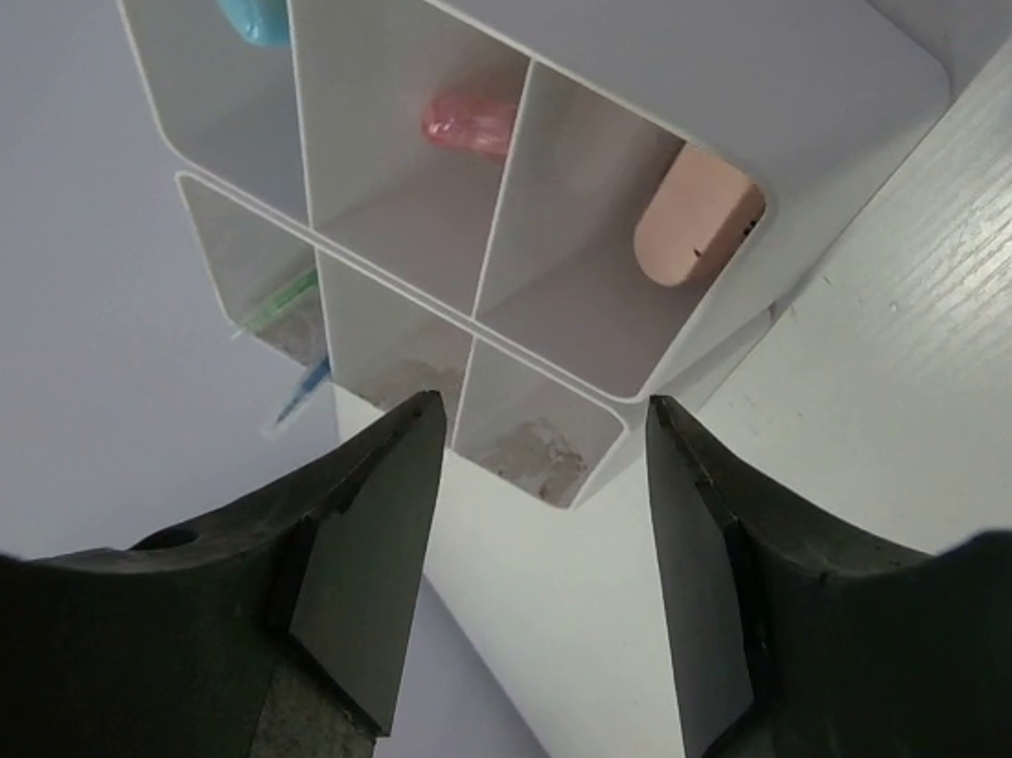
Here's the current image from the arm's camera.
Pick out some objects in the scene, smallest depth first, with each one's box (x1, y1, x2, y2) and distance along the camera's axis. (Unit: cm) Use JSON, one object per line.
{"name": "pink eraser", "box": [635, 144, 765, 287], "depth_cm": 18.1}
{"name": "pink plastic object", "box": [421, 92, 517, 158], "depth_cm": 20.3}
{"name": "blue pen", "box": [265, 355, 331, 436], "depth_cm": 28.6}

